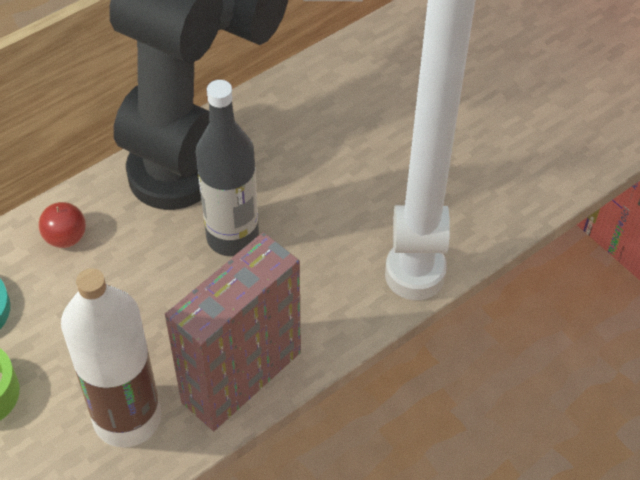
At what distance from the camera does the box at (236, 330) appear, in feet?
about 4.5 ft
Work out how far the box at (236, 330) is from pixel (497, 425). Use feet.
about 3.3 ft
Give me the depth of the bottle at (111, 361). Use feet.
about 4.3 ft
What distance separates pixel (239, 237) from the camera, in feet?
about 5.3 ft
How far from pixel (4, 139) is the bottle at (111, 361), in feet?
about 2.3 ft
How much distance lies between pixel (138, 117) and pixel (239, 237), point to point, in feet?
about 0.7 ft
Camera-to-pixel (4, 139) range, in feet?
about 6.1 ft
